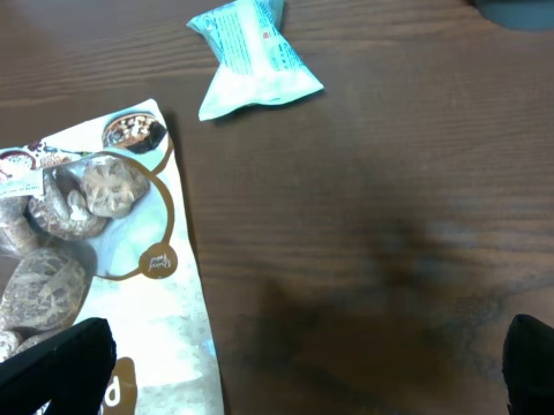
gripper move toward the teal snack pack at <262, 76>: 1.9 cm left, 4.0 cm up and 19.9 cm forward.
sideways offset of the mushroom snack pack at <65, 203> from fingertips: 13.7 cm left.
fingertips to the mushroom snack pack at <65, 203> along approach axis: 13.4 cm.
